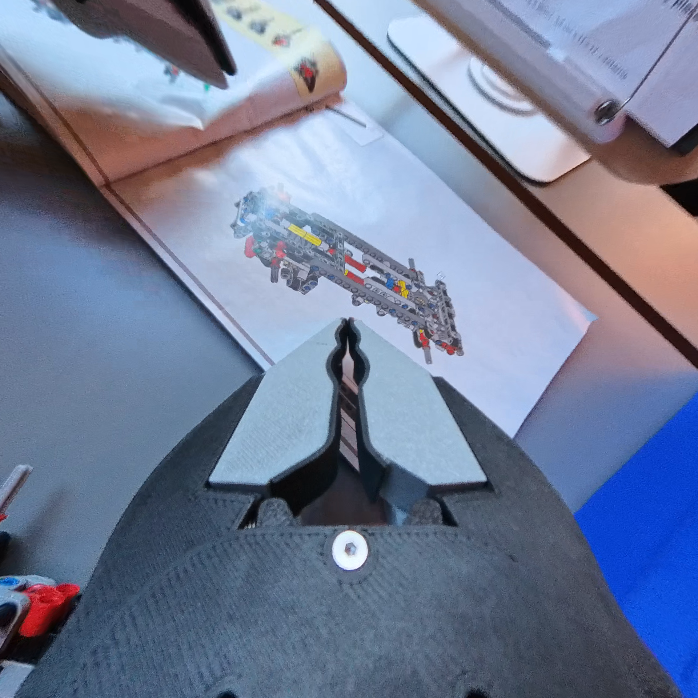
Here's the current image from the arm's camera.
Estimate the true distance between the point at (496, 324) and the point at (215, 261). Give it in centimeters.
17.8 centimeters.
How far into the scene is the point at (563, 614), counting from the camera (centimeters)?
4.3 centimeters.
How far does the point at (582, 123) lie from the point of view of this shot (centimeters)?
18.7 centimeters.
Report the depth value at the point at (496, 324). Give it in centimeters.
19.4 centimeters.
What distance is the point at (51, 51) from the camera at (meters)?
0.171 meters.
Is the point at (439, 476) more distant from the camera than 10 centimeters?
Nope.
